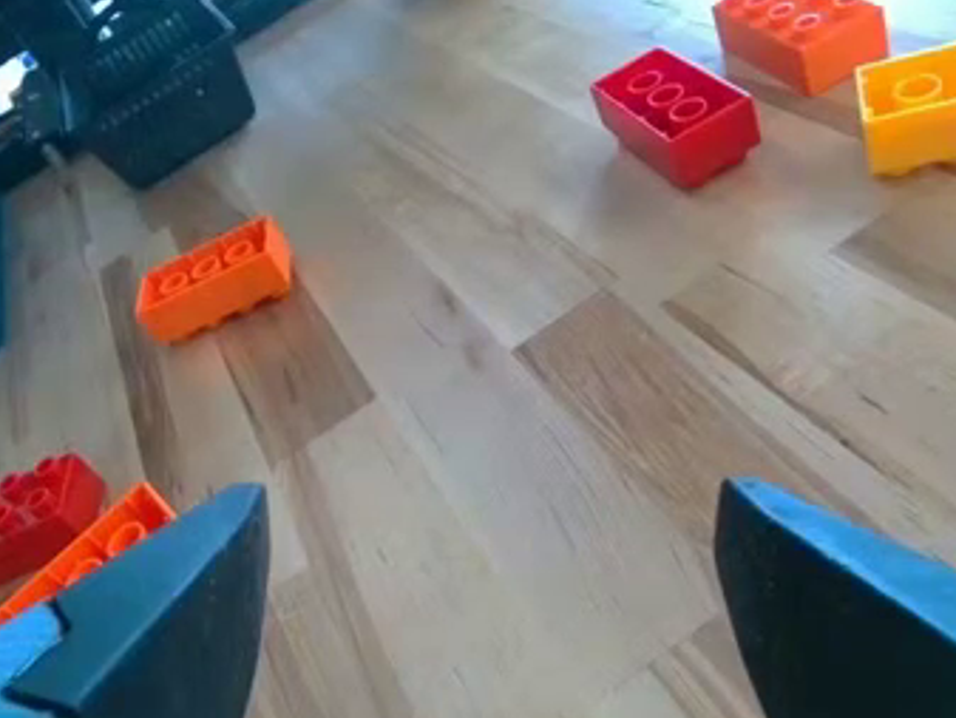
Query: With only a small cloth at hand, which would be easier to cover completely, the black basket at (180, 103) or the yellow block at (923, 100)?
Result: the yellow block
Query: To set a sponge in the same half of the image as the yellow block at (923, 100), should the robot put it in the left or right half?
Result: right
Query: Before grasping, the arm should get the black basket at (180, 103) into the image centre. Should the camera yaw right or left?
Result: left
